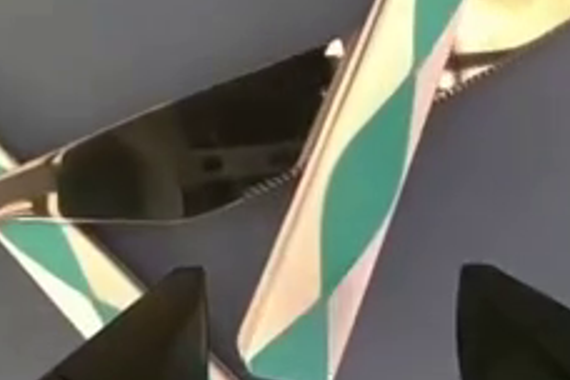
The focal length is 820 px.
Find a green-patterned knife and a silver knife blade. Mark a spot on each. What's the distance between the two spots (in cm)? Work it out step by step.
Green-patterned knife: pixel (298, 321), depth: about 11.7 cm
Silver knife blade: pixel (206, 151), depth: about 12.8 cm
Offset in the image plane: about 2.8 cm
Depth offset = 12.8 - 11.7 = 1.1 cm
Distance = sqrt(offset in the image plane^2 + depth offset^2) = sqrt(2.8^2 + 1.1^2) = 3.0 cm
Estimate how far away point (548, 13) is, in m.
0.124
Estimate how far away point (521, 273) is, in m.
0.136
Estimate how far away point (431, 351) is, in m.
0.139
